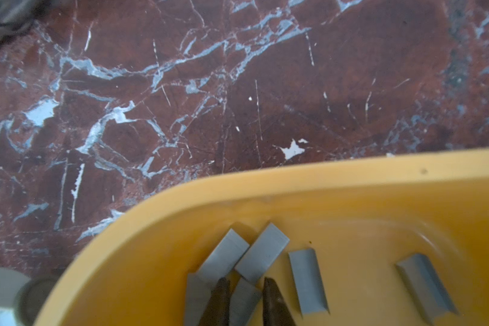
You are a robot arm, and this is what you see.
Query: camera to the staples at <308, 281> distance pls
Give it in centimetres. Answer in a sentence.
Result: From where the picture was taken, the staples at <308, 281> is about 9.8 centimeters away.
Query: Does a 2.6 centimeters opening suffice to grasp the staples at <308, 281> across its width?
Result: Yes
